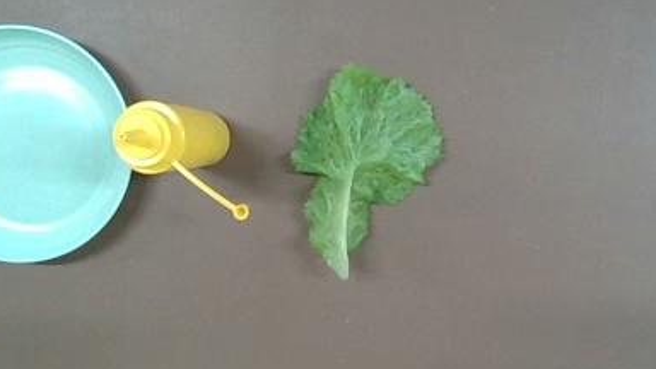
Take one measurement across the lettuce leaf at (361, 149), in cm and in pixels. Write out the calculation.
Physical size ~ 13.9 cm
Edge pixels: (306, 217), (411, 89)
Size in pixels = sqrt((411 - 306)**2 + (217 - 89)**2) = 166 px
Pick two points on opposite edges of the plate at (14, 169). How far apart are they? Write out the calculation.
Physical size ~ 19.9 cm
Edge pixels: (14, 26), (14, 262)
Size in pixels = 262 - 26 = 236 px
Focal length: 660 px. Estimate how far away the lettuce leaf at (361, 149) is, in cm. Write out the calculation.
Distance from the camera = focal length * physical size / size in pixels = 660 * 13.9 / 166 = 55.3 cm
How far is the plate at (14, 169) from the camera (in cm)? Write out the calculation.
Distance from the camera = focal length * physical size / size in pixels = 660 * 19.9 / 236 = 55.7 cm
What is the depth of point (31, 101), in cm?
56.5
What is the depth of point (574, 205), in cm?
57.2
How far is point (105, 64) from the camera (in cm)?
56.8
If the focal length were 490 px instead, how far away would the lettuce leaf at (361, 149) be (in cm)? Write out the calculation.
Distance from the camera = focal length * physical size / size in pixels = 490 * 13.9 / 166 = 41.0 cm
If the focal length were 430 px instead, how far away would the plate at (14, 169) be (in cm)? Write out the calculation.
Distance from the camera = focal length * physical size / size in pixels = 430 * 19.9 / 236 = 36.3 cm
